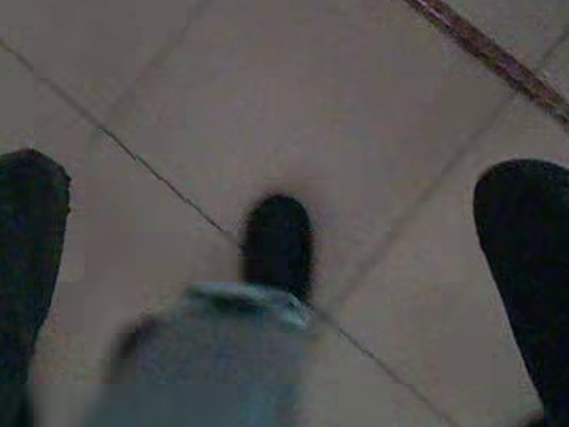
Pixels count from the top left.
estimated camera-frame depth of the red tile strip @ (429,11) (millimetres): 629
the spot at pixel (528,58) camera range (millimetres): 640
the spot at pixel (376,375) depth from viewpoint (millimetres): 665
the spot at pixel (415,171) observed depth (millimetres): 648
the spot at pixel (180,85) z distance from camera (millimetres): 641
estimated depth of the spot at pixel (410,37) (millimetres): 635
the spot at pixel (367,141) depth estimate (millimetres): 646
